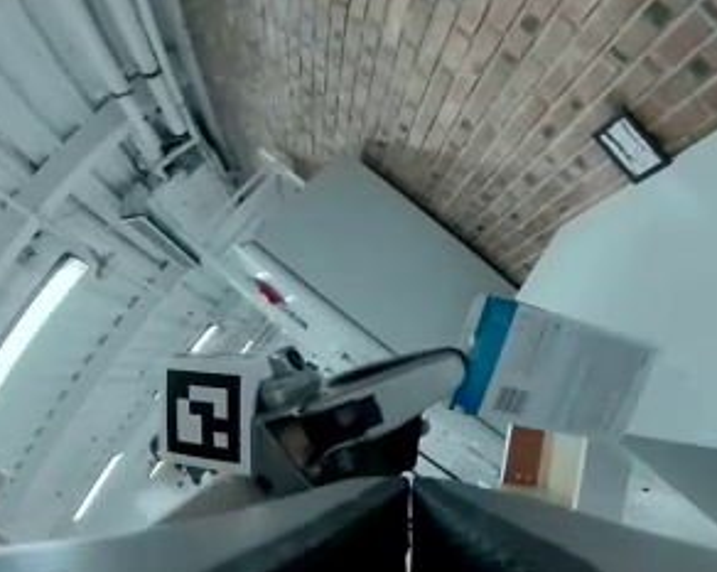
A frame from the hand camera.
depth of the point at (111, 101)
Approx. 1881 millimeters
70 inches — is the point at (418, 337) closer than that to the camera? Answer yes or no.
Yes
